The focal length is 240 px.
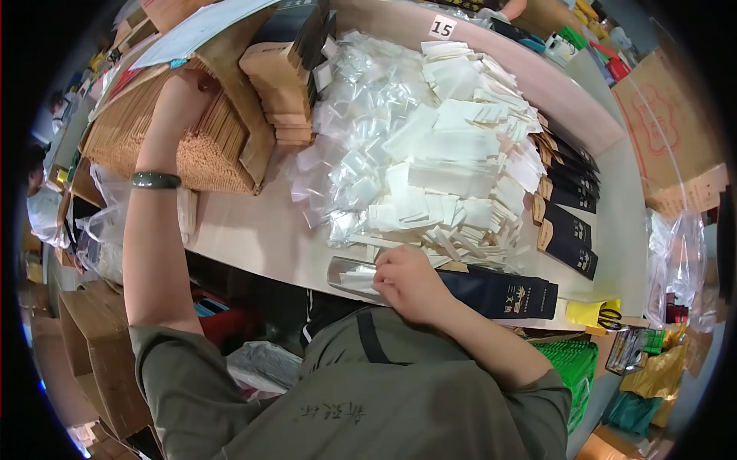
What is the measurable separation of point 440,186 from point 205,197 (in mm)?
496

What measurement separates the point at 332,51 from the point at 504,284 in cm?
55.5

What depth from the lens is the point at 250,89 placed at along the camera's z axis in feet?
0.88

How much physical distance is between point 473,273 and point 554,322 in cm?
32.0

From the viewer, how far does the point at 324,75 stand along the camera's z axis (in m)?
0.34

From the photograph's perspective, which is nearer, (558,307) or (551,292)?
(551,292)

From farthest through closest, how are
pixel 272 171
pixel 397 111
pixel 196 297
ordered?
pixel 196 297 → pixel 272 171 → pixel 397 111

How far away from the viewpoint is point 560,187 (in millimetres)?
478

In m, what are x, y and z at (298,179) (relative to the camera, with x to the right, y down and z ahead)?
(-0.148, -0.126, 0.430)

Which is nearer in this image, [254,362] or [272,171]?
[272,171]

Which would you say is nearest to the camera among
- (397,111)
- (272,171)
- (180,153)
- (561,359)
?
(180,153)

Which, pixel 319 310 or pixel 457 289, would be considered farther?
pixel 319 310

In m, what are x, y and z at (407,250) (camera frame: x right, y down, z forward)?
(0.047, 0.010, 0.346)

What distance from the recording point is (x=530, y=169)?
0.41m

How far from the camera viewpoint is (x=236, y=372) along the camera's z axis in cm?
52.3

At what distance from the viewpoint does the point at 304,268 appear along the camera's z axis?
427 mm

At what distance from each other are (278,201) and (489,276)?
42.2 cm

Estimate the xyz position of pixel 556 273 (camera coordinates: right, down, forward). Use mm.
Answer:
(444, 72, 449)

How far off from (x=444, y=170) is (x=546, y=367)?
347 mm

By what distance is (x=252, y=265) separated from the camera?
420 mm

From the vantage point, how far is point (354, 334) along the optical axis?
0.35 m

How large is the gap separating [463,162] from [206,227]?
0.53 m

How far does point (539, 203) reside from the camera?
1.538 feet
